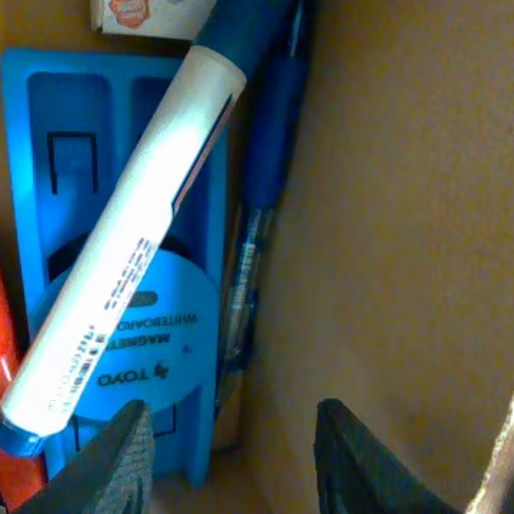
**Hey, are your fingertips off to the right of the blue plastic tray located at [53, 157]?**
yes

**Looking at this image, is the blue plastic tray located at [53, 157] placed to the right or the left of the blue pen located at [273, 129]?**
left

**gripper goes 60mm forward, fingertips short of the blue plastic tray located at [53, 157]?**
no

**Down or up in the image: which way moves the gripper away from the blue plastic tray located at [53, 157]?**
down

